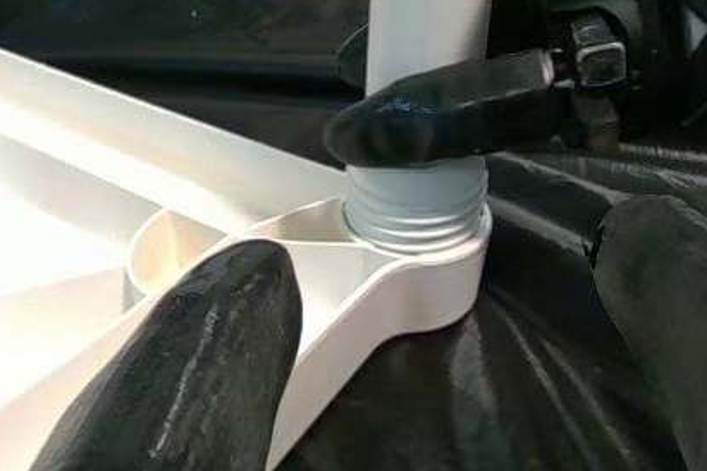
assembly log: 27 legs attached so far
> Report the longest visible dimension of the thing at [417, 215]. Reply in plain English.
around 4.5cm
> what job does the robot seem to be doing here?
it seems to be fitting a white leg into the corner of a white plastic piece.
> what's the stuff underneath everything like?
it's a shiny, wrinkled black sheet that looks like plastic.
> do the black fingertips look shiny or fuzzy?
shiny
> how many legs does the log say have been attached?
27 legs
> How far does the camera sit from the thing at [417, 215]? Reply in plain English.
Depth: 21.4cm.
